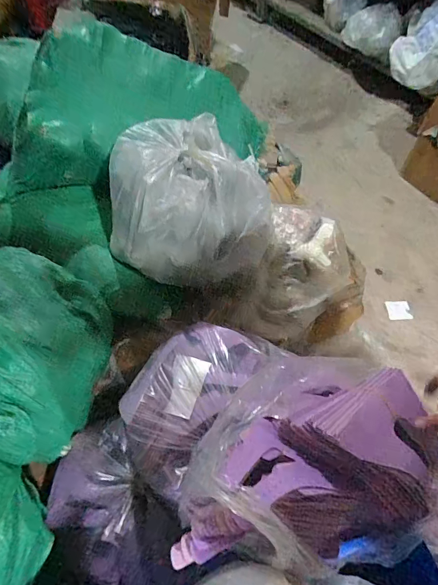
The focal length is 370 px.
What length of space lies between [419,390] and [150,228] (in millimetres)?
1067

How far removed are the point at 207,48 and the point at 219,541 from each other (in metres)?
2.318

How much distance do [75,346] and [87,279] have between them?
0.175 metres

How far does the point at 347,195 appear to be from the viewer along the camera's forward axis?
180.5cm

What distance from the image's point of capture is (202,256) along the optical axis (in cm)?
85.1

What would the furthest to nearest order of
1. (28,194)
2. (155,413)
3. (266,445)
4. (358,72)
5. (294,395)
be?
(358,72) → (28,194) → (155,413) → (294,395) → (266,445)

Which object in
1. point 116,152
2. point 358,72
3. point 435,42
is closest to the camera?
point 116,152

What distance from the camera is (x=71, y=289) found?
2.787 ft

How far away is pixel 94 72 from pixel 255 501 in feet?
3.553

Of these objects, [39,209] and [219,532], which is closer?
[219,532]

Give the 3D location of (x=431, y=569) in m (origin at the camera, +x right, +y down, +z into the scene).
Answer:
(0.277, 0.361, 0.486)

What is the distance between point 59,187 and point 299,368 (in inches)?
33.57

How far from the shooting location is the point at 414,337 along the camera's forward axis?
1.387 metres

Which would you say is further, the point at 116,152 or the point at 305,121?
the point at 305,121

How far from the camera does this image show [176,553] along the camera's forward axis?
428mm

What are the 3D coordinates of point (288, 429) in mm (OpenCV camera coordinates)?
(93, 182, 498)

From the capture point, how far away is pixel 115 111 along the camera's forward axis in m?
1.057

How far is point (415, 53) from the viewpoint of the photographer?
1862mm

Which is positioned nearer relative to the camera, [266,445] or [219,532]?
[219,532]

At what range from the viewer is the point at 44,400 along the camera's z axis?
2.021ft

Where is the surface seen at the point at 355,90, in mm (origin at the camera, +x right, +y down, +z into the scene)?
(828, -1223, 2256)

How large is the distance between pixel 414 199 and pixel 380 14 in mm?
1120

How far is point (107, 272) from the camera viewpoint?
0.933 metres
